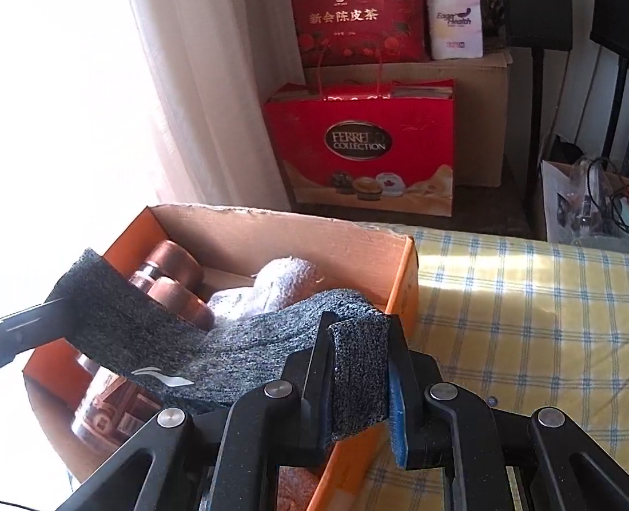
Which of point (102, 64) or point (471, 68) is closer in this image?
point (102, 64)

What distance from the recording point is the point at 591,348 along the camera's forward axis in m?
0.22

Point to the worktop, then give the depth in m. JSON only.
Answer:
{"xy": [568, 309], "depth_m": 0.255}

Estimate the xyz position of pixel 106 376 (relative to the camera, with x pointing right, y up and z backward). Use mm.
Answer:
(-167, -97, -233)

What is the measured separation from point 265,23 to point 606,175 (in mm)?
715

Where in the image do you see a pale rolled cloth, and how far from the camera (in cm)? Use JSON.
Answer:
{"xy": [290, 278], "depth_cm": 28.0}

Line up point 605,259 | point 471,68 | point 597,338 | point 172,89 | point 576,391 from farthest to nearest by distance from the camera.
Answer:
point 471,68 > point 172,89 > point 605,259 > point 597,338 > point 576,391

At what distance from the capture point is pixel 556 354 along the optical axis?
0.23 m

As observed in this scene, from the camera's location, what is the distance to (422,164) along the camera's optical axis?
0.56 m

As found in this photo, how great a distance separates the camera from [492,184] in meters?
0.64

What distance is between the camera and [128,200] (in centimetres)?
38.9

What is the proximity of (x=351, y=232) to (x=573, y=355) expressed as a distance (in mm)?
215

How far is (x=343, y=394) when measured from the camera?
0.316 ft

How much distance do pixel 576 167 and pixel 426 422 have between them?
0.68m

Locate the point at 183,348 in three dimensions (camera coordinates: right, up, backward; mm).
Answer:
(-71, -50, -174)

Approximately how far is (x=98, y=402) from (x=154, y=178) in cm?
24.2

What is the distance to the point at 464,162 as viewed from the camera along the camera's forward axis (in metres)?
0.62

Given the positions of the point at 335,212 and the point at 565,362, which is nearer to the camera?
the point at 565,362

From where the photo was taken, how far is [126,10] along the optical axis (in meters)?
0.25
